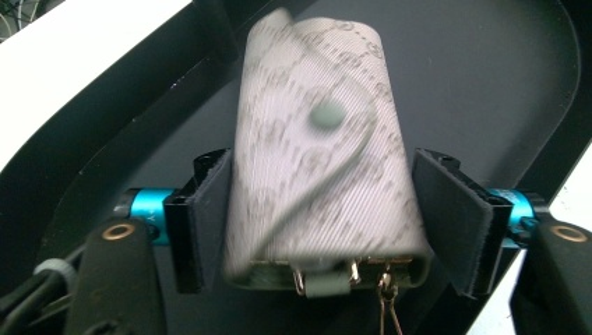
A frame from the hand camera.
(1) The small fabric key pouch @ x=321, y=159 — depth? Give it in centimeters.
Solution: 7.3 centimeters.
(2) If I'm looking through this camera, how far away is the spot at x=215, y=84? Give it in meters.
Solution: 0.147 meters.
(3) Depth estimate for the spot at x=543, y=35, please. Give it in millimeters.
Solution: 148 millimeters.
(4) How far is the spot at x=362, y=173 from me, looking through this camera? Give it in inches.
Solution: 2.9 inches.
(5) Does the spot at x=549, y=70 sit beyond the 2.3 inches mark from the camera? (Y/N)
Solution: Y.
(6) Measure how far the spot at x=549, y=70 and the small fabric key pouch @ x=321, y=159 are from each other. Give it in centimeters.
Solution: 14.0 centimeters.
